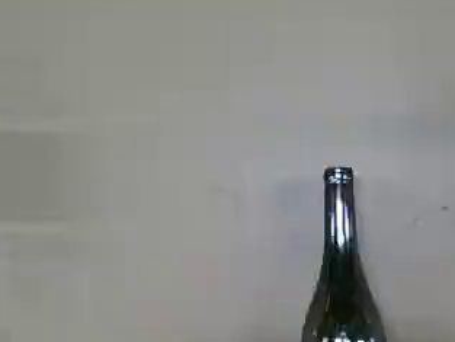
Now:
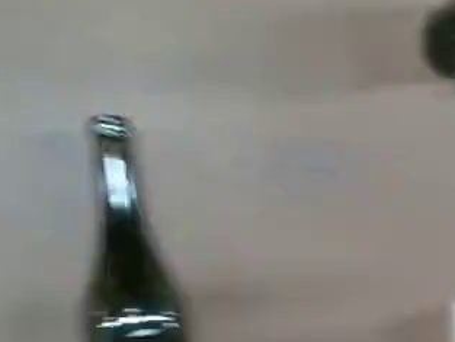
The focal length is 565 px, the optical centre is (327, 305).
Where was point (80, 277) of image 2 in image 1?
[303, 303]
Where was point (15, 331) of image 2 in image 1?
out of view
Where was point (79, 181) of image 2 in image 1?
[309, 222]
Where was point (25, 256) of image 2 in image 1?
[262, 283]
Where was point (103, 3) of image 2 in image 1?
[342, 77]
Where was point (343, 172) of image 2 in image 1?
out of view
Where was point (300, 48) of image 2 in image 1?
out of view
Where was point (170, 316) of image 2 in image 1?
out of view
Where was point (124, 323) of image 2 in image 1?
out of view
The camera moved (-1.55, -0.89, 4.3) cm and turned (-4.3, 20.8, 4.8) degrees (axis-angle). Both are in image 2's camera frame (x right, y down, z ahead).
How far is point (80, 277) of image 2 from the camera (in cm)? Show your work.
Same point in image 1: (303, 303)
Lens distortion: small
Without the rotation = (303, 303) rotated by (4.3, -20.8, -4.8) degrees = (82, 269)
Parallax in y = 269 − 277 = -8 px, too small to triangulate
Depth ≈ 50.1 cm
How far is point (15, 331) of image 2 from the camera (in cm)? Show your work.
Same point in image 1: out of view, so can't triangulate
Depth ≈ 49.1 cm
